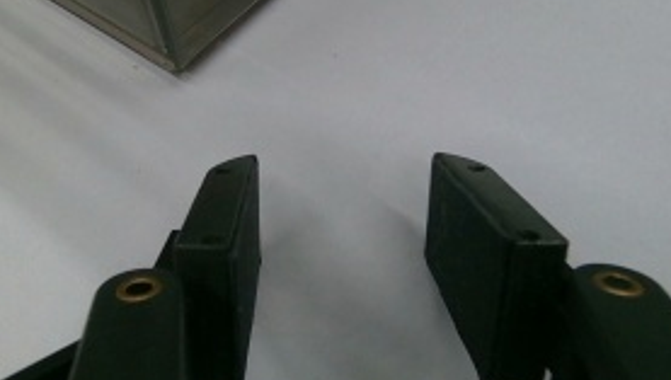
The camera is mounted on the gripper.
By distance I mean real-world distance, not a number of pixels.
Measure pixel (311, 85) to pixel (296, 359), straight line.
0.068 meters

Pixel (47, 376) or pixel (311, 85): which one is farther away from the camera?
Pixel (311, 85)

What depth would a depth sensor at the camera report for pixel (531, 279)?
0.071 meters

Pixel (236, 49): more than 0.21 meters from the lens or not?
No

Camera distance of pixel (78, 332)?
0.102 meters

